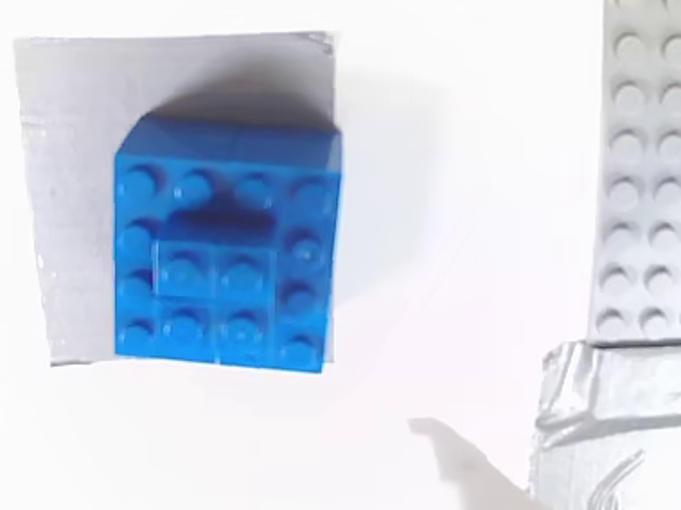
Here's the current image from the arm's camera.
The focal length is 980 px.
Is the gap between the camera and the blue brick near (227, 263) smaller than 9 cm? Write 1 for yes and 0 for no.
0

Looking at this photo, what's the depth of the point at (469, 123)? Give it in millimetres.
Maybe 150 mm.

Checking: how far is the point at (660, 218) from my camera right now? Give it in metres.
Maybe 0.154 m.

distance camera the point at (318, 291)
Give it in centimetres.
Depth: 14.3 cm.

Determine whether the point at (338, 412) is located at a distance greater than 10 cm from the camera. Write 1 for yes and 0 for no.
1

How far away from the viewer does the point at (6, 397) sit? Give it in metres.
About 0.174 m.

